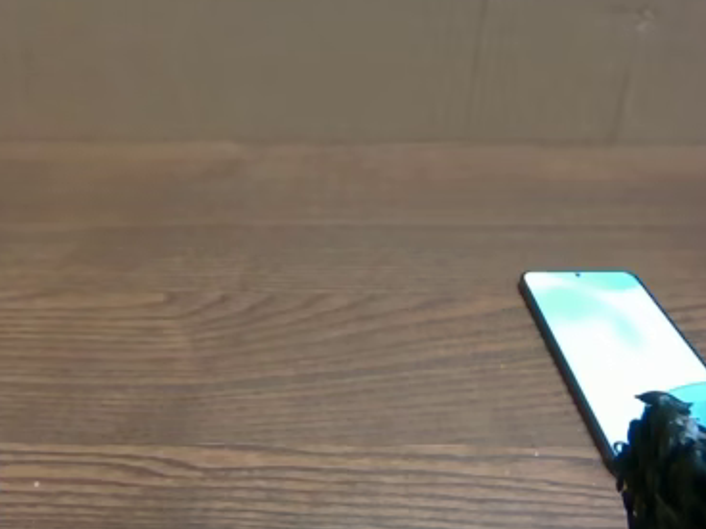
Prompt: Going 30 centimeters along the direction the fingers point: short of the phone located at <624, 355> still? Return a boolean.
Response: false

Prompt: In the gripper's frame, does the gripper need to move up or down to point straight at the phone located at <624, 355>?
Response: down

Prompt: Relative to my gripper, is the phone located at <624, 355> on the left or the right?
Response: right

